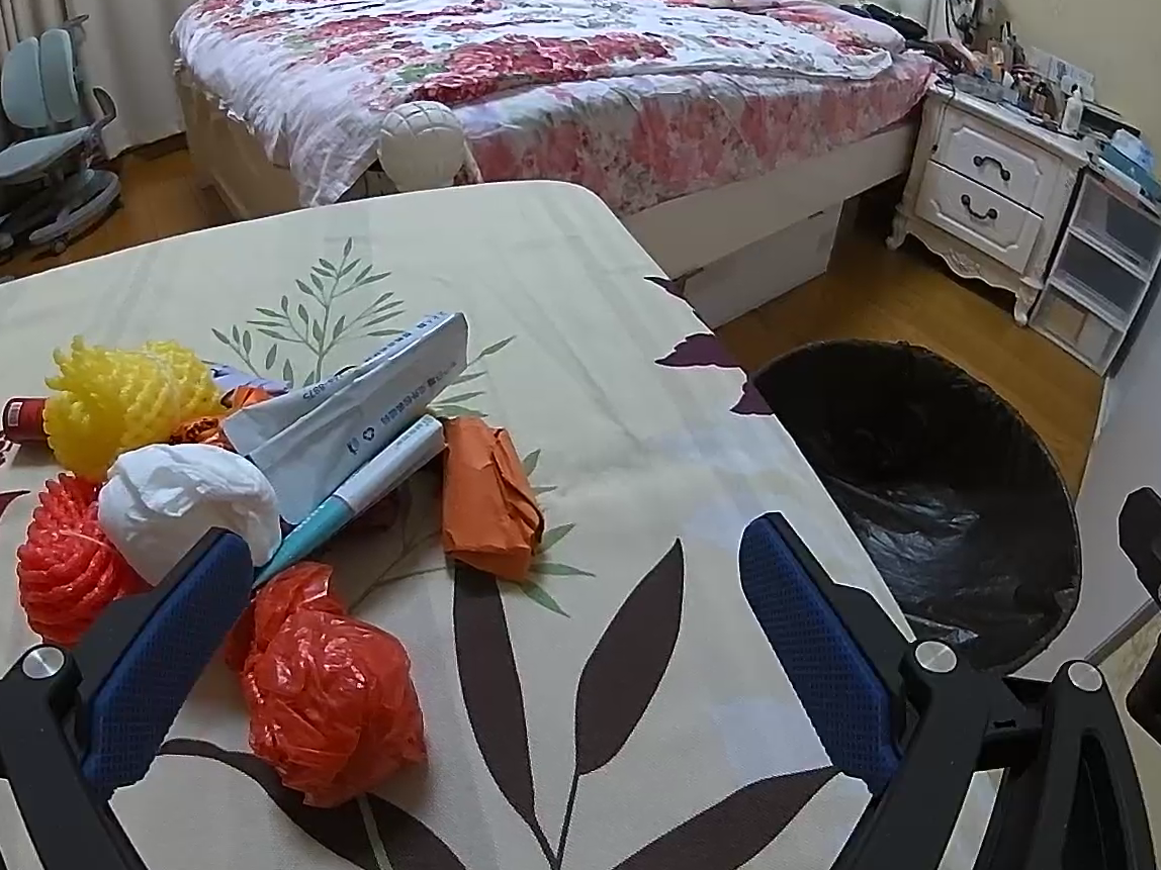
Input: Longest visible extent of the orange wrapper seen at (x=487, y=505)? Use centimetres. Digits only.
Output: 5.1
Input: How wide is the orange wrapper seen at (x=487, y=505) where the fingers would close on it? Use centimetres. Digits only.
Output: 3.1
Input: What's nearer the camera in this picture, the orange wrapper seen at (x=487, y=505) or the white tissue wad seen at (x=162, y=496)?
Output: white tissue wad
